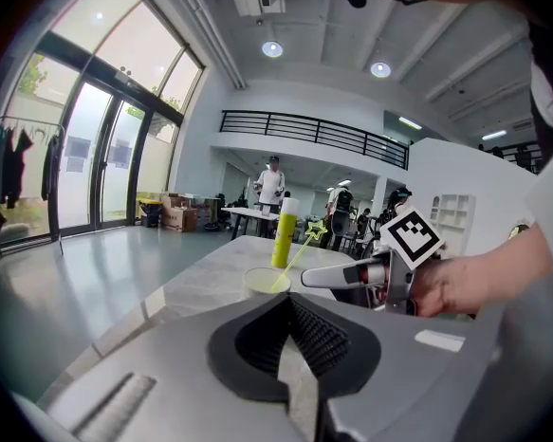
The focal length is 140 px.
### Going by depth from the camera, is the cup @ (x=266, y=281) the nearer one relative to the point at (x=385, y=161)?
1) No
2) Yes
2

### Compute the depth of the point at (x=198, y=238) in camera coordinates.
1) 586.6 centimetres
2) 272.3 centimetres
2

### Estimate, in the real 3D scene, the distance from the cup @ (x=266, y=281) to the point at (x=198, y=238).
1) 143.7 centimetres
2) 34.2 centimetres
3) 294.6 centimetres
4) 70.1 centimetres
3

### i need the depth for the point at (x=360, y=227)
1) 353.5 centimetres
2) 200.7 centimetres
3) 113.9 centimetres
1

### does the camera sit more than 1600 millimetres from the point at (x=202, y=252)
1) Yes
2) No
1

